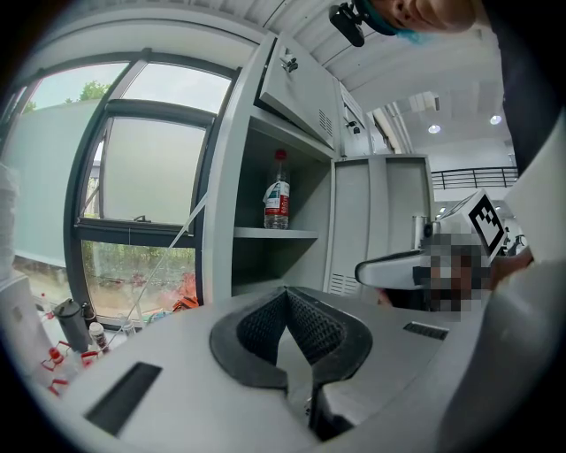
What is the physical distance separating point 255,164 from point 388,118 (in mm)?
5096

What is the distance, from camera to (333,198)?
1.114 ft

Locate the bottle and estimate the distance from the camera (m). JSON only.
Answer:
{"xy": [277, 196], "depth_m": 0.332}

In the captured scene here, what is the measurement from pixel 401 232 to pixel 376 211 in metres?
0.08

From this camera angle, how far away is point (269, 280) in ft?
1.67

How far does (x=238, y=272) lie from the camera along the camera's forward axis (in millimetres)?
553

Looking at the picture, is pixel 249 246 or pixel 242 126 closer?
pixel 242 126

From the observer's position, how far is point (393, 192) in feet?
0.90

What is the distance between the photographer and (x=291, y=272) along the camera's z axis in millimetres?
488

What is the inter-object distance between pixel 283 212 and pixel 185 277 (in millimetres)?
899

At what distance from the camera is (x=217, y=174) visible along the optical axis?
0.19m

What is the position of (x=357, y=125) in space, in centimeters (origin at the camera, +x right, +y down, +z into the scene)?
(32.0, -43.3, 45.2)

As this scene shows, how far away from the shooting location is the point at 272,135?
10.23 inches

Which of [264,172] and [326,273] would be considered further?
[264,172]

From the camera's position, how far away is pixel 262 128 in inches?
9.40

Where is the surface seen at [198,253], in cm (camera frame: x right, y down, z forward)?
(-50.6, 16.8, 71.0)

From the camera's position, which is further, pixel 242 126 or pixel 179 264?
pixel 179 264

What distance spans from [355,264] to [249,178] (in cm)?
56.0
